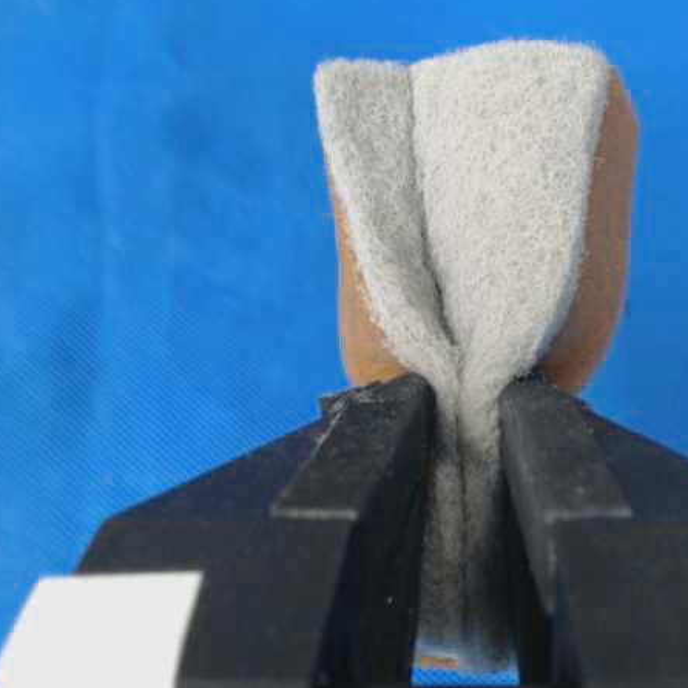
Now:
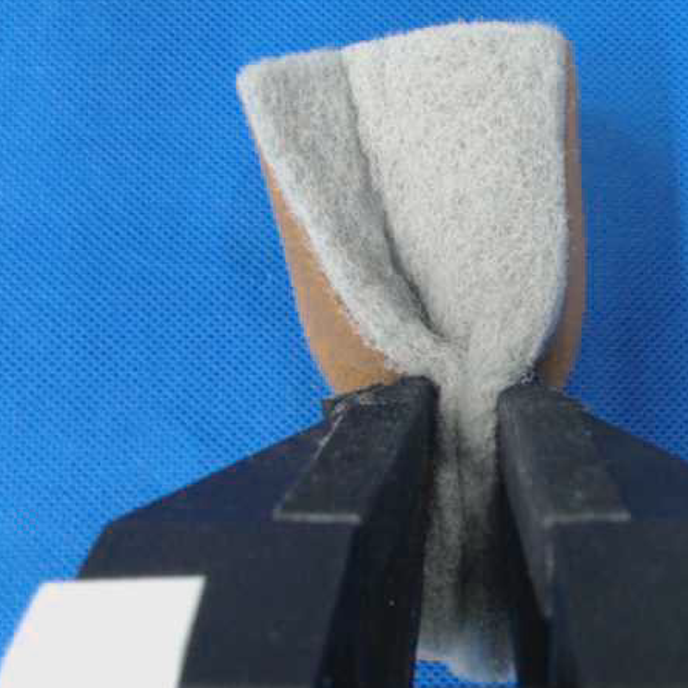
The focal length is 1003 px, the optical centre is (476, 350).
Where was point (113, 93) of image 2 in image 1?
hidden
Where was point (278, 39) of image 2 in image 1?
hidden
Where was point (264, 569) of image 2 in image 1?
on the gripper
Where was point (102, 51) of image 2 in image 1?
hidden
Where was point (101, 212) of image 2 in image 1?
hidden
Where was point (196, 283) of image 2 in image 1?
hidden
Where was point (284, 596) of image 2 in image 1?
on the gripper
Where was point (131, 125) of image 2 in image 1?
hidden
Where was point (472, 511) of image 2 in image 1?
moved
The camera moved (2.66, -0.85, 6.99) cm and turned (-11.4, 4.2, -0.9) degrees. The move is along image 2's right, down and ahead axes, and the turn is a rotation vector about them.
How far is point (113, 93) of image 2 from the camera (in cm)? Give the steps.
Match in image 1: hidden, so can't triangulate
Depth by eye ~ 18.6 cm
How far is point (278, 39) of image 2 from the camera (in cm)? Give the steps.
Match in image 1: hidden, so can't triangulate
Depth by eye ~ 18.8 cm
